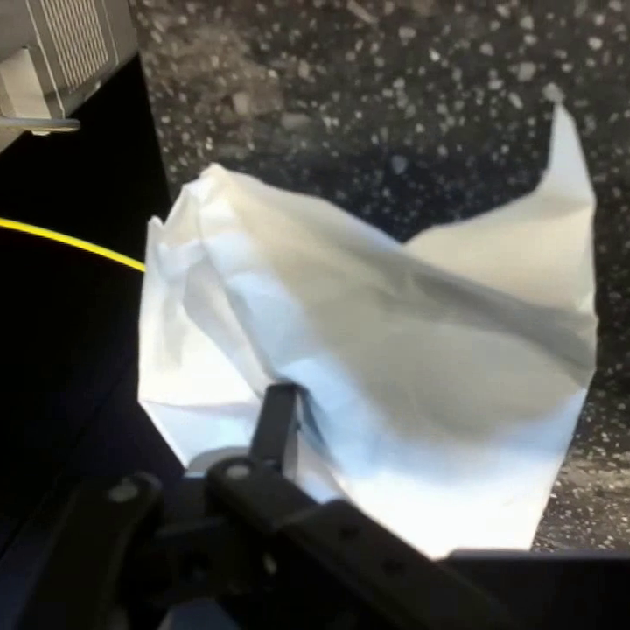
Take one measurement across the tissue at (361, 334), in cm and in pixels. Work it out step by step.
True span: about 11.1 cm
Opposite edges: (140, 339), (597, 329)
Span in the image = sqrt((597 - 140)^2 + (339 - 329)^2) = 457 px
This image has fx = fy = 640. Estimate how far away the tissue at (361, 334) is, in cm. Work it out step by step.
Depth = focal length * true span / span in the image = 640 * 11.1 / 457 = 15.5 cm
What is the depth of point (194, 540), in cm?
11.1
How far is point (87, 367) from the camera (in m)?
0.65
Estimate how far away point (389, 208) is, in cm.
14.1
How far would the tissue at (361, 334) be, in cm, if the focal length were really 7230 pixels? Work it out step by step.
Depth = focal length * true span / span in the image = 7230 * 11.1 / 457 = 175.6 cm
